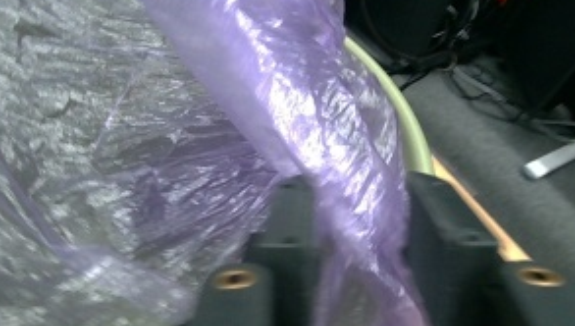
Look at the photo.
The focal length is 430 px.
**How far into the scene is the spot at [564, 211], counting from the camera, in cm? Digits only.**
144.2

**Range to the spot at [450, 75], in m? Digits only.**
1.853

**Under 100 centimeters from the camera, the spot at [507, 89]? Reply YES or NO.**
NO

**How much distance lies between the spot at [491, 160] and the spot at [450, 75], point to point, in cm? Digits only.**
49.6

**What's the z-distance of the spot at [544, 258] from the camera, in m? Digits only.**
1.275

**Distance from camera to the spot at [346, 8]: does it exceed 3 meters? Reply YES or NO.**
NO

